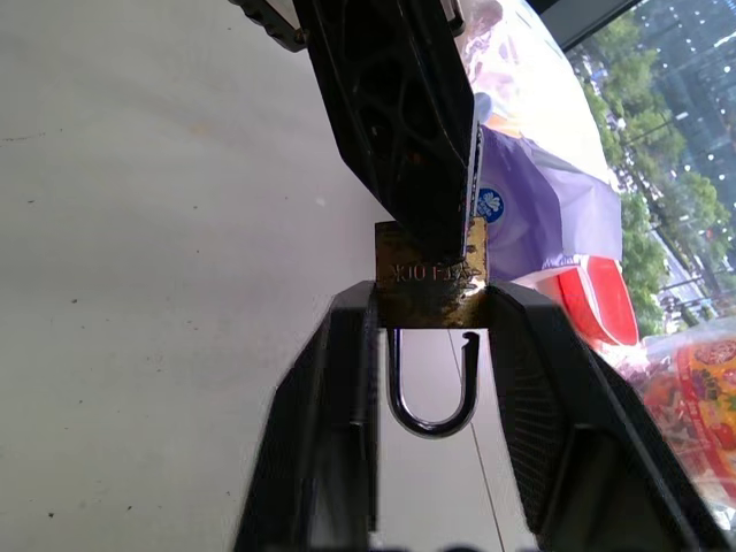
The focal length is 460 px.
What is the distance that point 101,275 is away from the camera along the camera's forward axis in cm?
17.1

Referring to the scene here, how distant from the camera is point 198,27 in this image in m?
0.265

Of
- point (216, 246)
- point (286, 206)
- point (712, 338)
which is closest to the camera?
point (216, 246)

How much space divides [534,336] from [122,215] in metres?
0.175

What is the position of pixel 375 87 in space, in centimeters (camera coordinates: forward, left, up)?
(8.2, -0.2, 3.4)

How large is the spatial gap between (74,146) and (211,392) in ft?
0.380

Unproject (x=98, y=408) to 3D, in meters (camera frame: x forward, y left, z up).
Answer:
(0.151, 0.089, -0.045)

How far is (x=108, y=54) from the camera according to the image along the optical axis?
0.216 metres

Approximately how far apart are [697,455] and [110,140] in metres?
0.456

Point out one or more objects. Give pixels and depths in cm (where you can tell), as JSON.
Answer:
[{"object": "silvery shackle", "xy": [432, 385]}, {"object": "brass padlock", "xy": [430, 276], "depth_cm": 9.8}]

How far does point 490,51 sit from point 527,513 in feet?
1.575

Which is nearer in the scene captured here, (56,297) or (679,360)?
(56,297)

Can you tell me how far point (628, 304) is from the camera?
47.9 cm

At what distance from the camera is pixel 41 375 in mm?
144

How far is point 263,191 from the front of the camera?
9.76 inches

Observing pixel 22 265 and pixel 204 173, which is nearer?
pixel 22 265

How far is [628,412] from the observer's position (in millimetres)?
61

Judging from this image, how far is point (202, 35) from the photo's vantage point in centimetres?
26.5
